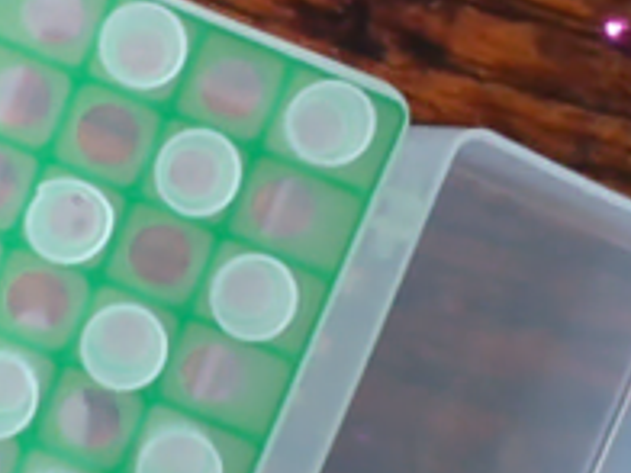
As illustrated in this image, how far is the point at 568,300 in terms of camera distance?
0.42m

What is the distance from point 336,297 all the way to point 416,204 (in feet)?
0.08

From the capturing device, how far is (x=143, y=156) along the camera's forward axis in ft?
0.87

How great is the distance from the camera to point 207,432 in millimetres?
266

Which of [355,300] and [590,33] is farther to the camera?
[590,33]

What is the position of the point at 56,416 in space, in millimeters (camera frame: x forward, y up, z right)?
(264, -33, -48)

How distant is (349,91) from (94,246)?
0.05 m

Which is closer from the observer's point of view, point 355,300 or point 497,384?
point 355,300

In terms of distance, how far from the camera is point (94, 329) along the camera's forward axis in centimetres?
25.8

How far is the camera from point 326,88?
263 mm

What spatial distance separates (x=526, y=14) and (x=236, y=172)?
0.18 meters

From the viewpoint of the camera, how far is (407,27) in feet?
1.34

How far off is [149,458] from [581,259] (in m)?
0.19

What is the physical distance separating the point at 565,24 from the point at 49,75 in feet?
0.63

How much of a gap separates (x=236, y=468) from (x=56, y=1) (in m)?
0.09

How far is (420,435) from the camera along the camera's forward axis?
414 mm

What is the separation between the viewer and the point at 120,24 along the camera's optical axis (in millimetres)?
256

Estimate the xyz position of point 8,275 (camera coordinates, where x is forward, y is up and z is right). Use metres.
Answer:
(0.266, -0.007, -0.057)

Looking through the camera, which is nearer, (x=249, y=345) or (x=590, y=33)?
(x=249, y=345)

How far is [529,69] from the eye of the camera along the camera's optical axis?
0.41 meters

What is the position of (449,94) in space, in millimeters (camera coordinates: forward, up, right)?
(412, 39, 37)
